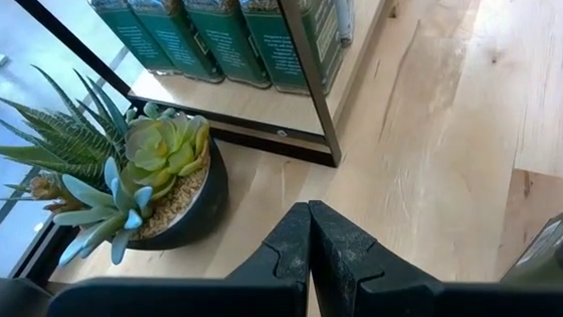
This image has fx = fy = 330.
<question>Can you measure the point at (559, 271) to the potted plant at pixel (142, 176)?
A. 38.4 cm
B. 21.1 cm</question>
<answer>B</answer>
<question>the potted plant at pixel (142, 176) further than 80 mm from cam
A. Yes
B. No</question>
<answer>A</answer>
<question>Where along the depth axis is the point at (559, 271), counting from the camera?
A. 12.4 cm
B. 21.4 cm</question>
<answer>A</answer>
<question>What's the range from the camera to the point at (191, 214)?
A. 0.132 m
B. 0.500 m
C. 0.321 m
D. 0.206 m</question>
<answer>D</answer>
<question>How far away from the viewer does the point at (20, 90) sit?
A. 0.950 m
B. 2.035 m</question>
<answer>B</answer>
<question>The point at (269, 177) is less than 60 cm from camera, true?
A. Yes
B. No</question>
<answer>A</answer>
